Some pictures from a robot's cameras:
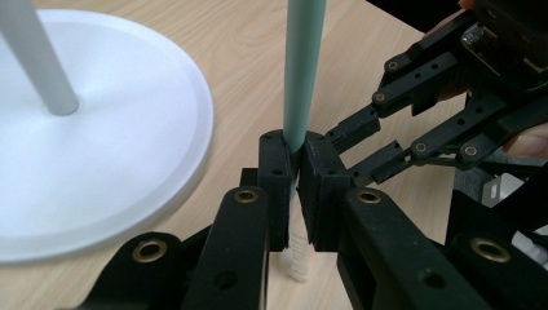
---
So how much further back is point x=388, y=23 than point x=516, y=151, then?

About 247 mm

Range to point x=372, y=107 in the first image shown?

About 175 mm

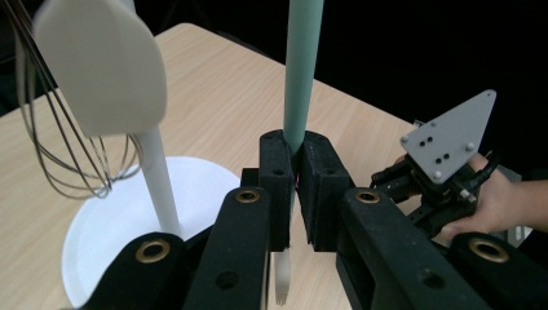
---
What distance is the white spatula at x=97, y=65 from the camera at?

About 110 mm

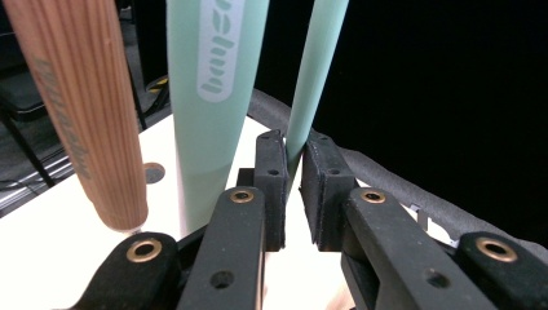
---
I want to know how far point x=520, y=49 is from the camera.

About 866 mm

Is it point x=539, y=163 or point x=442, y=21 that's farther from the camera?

Point x=539, y=163

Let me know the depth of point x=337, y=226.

About 86 mm

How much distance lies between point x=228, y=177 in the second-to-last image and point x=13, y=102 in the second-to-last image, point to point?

About 1348 mm

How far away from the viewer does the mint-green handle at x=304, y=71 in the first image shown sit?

About 82 mm

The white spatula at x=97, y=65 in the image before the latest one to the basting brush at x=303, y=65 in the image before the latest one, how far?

About 83 mm

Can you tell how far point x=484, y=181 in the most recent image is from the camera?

About 1182 mm

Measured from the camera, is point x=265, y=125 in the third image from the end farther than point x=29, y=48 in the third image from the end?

Yes

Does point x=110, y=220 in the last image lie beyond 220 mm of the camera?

No

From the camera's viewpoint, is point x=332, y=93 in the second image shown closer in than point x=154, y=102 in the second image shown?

No

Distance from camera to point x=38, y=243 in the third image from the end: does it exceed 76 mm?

Yes

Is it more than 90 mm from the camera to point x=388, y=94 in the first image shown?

Yes

